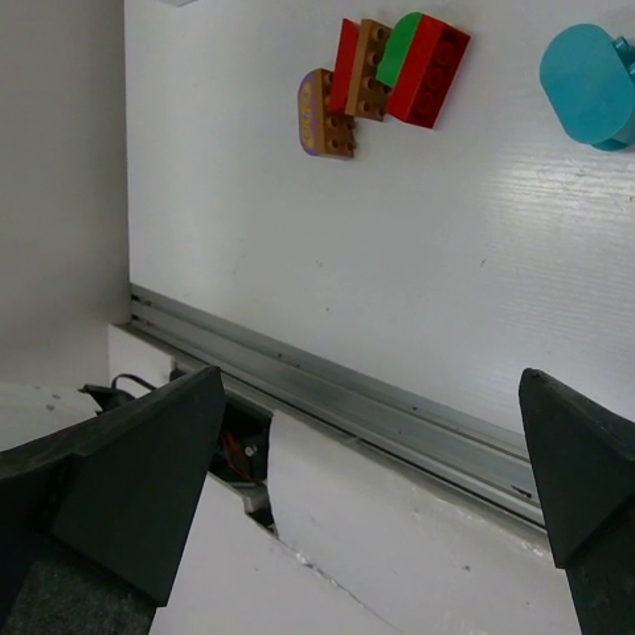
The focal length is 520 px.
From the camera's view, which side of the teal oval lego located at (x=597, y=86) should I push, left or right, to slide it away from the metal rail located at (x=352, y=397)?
left

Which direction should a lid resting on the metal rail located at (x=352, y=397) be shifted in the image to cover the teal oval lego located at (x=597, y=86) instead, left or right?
right

